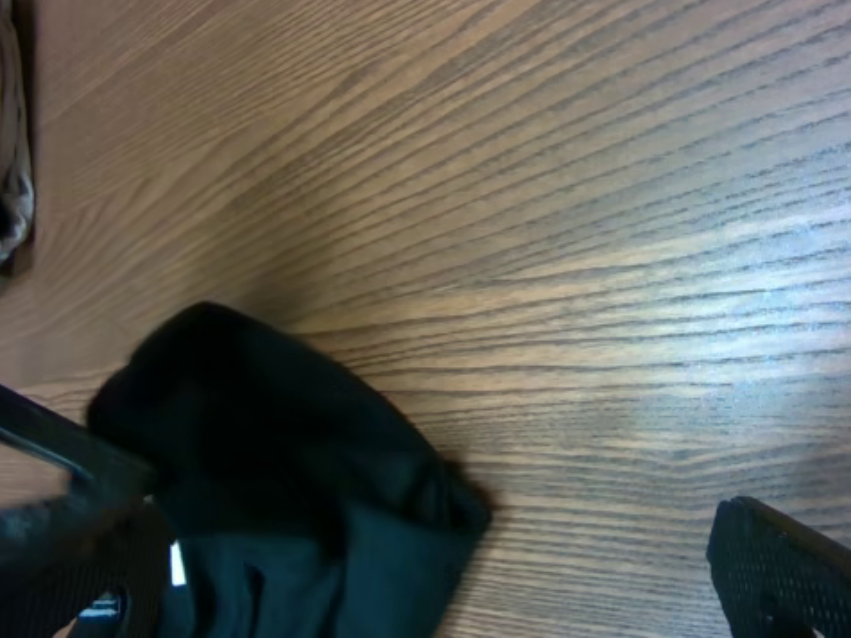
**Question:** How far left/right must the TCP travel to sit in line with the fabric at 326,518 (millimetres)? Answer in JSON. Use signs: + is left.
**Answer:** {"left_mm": 52}

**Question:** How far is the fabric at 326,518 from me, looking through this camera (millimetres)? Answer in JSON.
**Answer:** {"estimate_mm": 263}

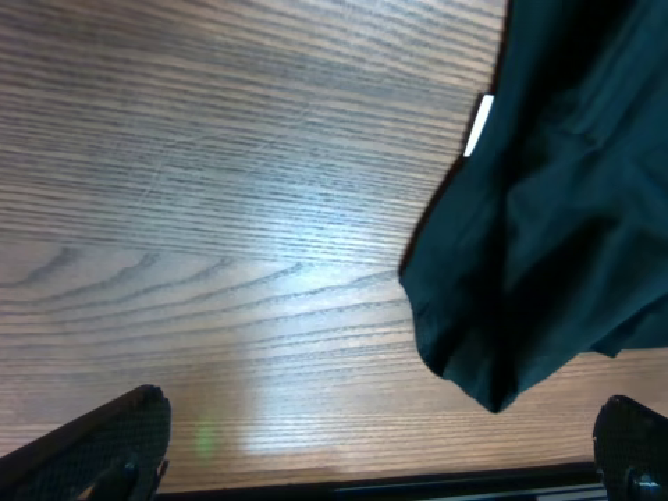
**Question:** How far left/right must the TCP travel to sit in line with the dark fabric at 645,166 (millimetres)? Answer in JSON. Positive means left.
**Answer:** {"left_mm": -124}

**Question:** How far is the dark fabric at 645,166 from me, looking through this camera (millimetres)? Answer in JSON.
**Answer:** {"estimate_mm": 215}

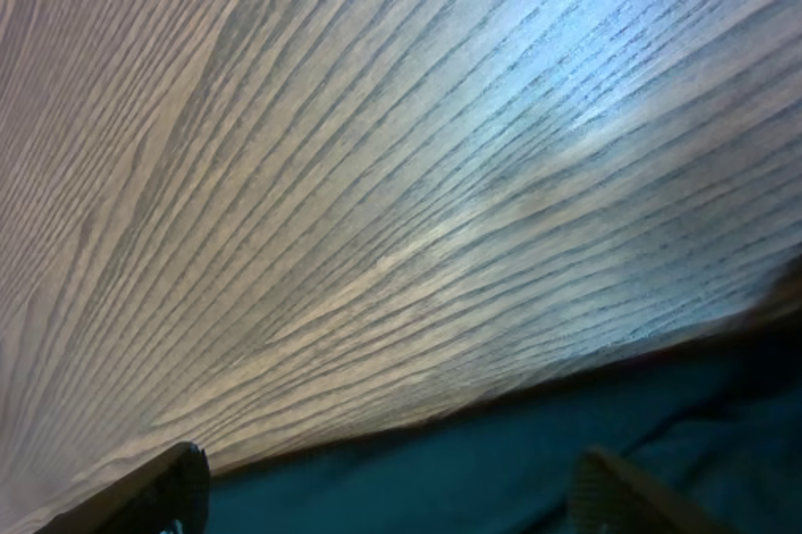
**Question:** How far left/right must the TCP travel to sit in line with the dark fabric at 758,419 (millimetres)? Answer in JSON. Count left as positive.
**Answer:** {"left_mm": -127}

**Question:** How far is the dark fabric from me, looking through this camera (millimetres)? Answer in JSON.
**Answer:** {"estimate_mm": 176}

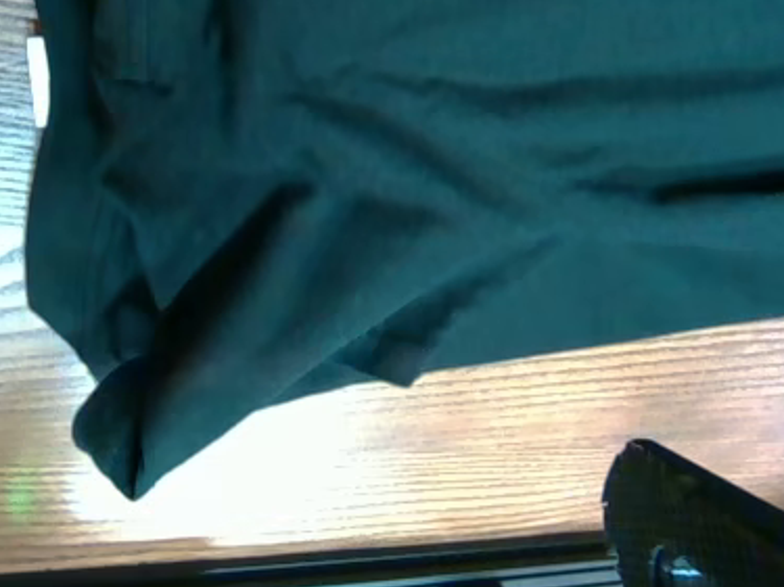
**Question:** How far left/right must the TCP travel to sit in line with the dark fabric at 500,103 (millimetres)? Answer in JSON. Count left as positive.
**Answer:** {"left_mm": -67}

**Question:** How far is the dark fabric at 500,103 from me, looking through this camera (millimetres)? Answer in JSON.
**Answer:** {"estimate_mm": 216}

